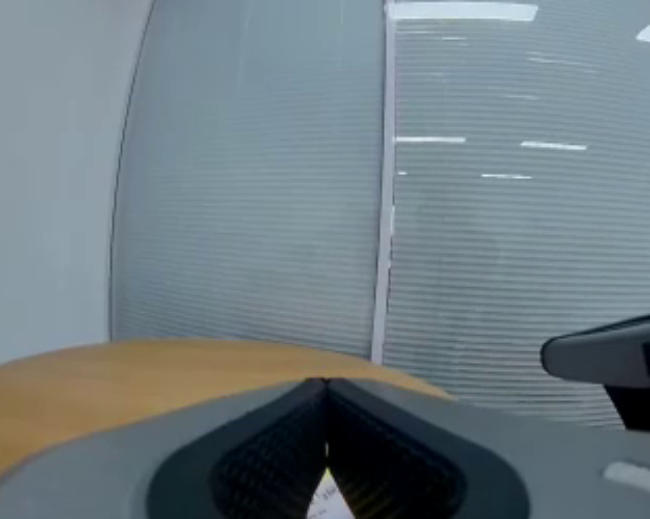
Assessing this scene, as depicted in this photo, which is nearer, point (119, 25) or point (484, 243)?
point (484, 243)

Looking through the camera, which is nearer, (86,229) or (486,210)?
(486,210)

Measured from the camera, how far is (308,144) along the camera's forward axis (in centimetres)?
96.6

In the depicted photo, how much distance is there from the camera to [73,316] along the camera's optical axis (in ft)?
3.562

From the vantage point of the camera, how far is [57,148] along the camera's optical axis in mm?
1001

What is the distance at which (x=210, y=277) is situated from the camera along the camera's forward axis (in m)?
1.056

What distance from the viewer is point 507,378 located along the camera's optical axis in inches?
32.78

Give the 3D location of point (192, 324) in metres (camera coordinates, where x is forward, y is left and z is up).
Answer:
(1.079, 0.477, -0.242)

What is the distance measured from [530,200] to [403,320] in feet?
1.689

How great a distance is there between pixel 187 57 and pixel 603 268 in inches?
66.34

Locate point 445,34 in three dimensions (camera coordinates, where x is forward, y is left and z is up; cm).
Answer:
(83.7, -40.0, 73.4)

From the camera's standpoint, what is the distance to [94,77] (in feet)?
3.635

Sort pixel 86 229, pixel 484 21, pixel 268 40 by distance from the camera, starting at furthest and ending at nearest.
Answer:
1. pixel 86 229
2. pixel 268 40
3. pixel 484 21

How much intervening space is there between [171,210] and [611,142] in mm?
1527

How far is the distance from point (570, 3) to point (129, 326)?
2.085 metres

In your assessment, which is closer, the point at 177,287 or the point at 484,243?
the point at 484,243

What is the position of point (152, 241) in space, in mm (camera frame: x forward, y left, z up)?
(1117, 663, 59)

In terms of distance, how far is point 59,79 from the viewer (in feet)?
3.165

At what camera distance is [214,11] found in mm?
1051

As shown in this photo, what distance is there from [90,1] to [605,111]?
220.6cm

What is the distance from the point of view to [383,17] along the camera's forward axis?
2.911ft

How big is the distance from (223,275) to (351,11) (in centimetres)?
104.9

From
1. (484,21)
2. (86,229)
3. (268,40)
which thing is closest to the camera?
(484,21)
